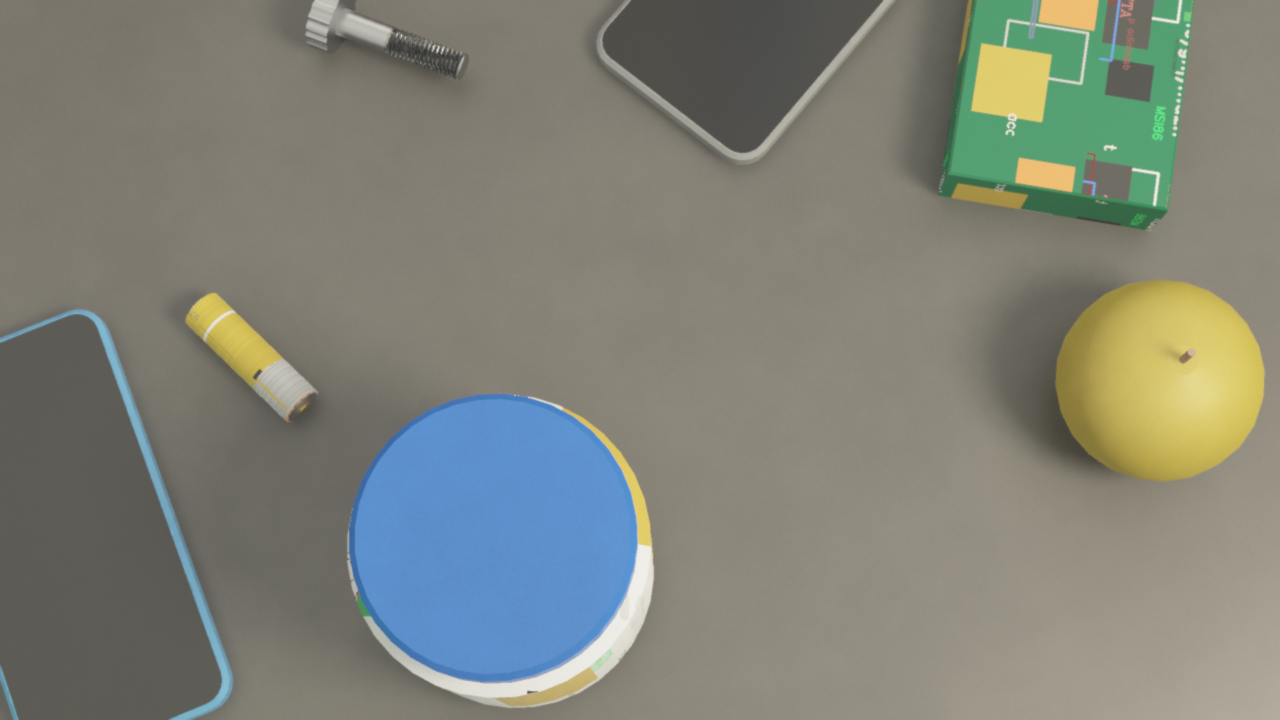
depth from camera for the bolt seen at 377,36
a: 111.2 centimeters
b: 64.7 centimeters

b

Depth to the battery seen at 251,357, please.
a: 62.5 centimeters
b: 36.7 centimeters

a

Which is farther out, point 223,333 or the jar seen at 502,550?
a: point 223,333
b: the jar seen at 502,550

a

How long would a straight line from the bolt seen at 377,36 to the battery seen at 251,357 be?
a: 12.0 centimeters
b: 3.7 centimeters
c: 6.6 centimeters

a

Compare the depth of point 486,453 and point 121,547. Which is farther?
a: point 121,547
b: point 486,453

a

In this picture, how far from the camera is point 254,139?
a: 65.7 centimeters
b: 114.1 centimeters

a

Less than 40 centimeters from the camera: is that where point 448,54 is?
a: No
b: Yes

a

